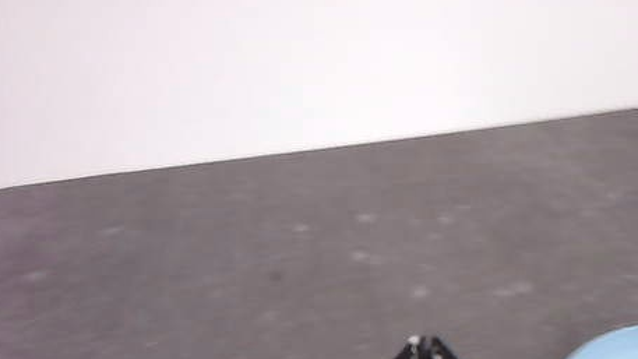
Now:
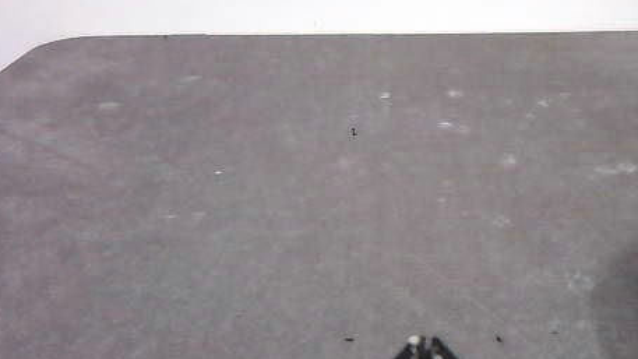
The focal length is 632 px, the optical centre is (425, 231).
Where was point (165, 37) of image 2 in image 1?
[81, 180]
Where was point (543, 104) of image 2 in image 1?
[446, 220]
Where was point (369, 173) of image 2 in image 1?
[294, 325]
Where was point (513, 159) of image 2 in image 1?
[423, 290]
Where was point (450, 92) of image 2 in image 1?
[362, 217]
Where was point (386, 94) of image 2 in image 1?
[302, 226]
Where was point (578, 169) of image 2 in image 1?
[481, 294]
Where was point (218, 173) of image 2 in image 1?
[152, 346]
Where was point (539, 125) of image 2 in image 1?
[444, 246]
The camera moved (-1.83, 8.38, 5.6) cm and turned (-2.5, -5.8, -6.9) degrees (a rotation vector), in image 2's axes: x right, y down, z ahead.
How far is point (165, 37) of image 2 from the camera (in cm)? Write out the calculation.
Match in image 1: (81, 180)
Lens distortion: small
Corrected for the turn = (81, 180) rotated by (2.5, 5.8, 6.9) degrees = (168, 120)
Shift in y = 120 - 37 = 83 px
Pixels from centre = 120 - 231 = -111 px
Depth = (focal length * move down - pixels from centre * move ahead) / shift = (632 * 8.38 - (-111) * 5.6) / 83 = (5296.16 - (-621.6)) / 83 = 5917.76 / 83 = 71.3 cm
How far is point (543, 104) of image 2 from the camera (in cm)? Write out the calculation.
Match in image 1: (446, 220)
Lens distortion: small
Corrected for the turn = (446, 220) rotated by (2.5, 5.8, 6.9) degrees = (513, 199)
Shift in y = 199 - 104 = 95 px
Pixels from centre = 199 - 231 = -32 px
Depth = (focal length * move down - pixels from centre * move ahead) / shift = (632 * 8.38 - (-32) * 5.6) / 95 = (5296.16 - (-179.2)) / 95 = 5475.36 / 95 = 57.6 cm
